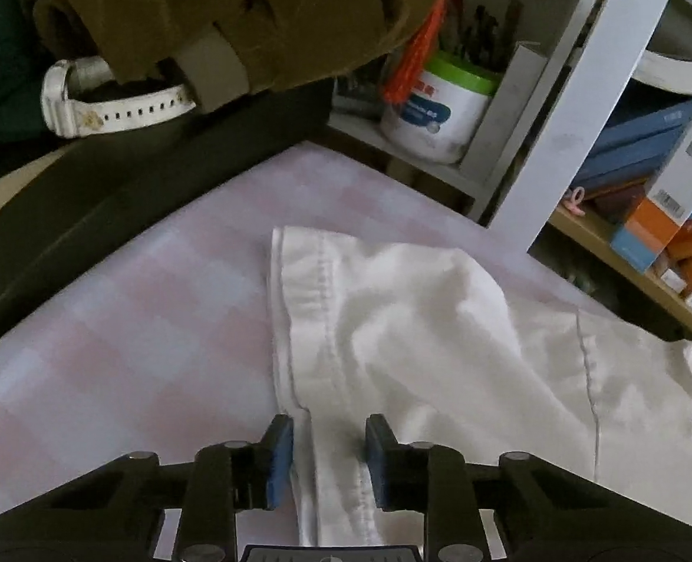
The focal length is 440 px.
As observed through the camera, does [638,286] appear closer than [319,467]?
No

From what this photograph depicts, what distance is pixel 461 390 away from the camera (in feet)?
0.66

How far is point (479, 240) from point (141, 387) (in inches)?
10.41

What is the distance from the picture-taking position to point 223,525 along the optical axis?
0.06 metres

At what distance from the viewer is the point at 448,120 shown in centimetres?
37.4

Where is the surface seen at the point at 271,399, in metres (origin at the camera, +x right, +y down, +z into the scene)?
(-0.030, 0.048, 0.174)

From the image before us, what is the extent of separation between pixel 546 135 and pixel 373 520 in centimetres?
28.3

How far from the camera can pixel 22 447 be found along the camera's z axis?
120 mm

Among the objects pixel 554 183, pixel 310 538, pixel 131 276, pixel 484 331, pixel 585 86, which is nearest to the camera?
pixel 310 538

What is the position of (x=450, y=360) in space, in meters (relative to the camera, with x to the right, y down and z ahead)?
(0.052, 0.039, 0.212)

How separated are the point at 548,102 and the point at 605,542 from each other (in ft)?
1.21

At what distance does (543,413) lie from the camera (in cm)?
20.7

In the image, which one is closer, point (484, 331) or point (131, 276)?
point (131, 276)

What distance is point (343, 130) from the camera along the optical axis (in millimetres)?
408

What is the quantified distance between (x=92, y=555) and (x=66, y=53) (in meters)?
0.27

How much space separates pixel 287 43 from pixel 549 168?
0.21m

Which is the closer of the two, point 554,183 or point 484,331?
point 484,331

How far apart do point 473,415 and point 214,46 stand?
23.7cm

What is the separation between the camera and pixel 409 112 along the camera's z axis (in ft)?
1.26

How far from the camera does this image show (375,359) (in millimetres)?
199

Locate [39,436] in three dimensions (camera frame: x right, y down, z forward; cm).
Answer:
(-11.2, 5.5, 12.5)

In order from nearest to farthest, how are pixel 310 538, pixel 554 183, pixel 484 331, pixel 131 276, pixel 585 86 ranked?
pixel 310 538 < pixel 131 276 < pixel 484 331 < pixel 585 86 < pixel 554 183

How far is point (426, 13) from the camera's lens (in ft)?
0.89
